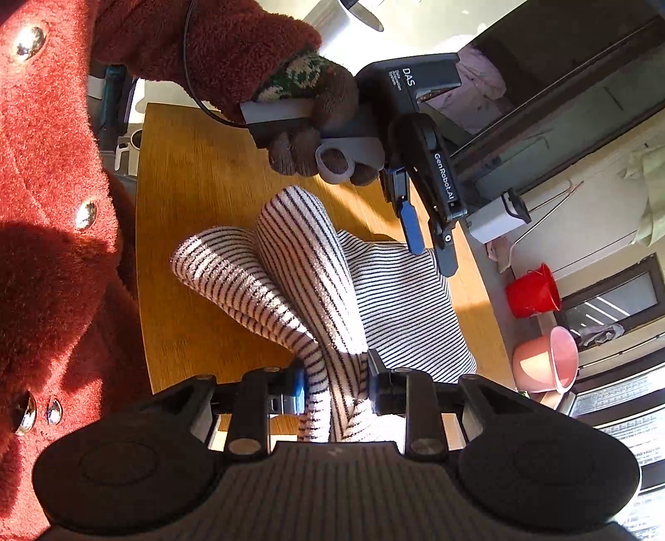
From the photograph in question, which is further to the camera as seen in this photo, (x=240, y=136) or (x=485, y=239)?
(x=485, y=239)

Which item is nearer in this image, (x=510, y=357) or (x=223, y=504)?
(x=223, y=504)

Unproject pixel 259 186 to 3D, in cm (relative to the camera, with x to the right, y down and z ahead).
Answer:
(-8.8, -10.6, 32.4)

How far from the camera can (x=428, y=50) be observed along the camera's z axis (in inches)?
26.10

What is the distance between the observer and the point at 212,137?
0.31 m

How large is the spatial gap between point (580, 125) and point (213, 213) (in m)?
2.48

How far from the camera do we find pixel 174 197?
0.26 meters

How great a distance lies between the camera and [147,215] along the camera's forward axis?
0.773 feet

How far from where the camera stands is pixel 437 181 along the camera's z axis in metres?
0.21

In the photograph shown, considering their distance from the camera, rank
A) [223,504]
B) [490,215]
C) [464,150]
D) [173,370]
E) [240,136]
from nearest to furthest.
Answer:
[223,504] → [173,370] → [240,136] → [464,150] → [490,215]

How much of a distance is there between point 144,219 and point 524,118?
5.523 feet

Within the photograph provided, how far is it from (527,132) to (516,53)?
2.056 ft

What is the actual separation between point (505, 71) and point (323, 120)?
6.743ft

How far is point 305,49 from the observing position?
20.9cm

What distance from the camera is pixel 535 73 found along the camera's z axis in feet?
4.58

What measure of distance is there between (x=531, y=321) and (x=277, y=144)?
2428 millimetres

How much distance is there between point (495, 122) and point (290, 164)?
62.68 inches

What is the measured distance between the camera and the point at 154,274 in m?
0.23

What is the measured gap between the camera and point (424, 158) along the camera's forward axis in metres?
0.21

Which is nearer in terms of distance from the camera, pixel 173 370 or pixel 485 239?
pixel 173 370

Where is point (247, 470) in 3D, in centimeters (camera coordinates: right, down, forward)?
(-1.8, 3.7, 5.1)

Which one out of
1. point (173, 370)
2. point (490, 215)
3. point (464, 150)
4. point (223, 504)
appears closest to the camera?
point (223, 504)

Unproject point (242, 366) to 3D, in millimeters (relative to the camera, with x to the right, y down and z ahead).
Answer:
(-81, 70, 244)
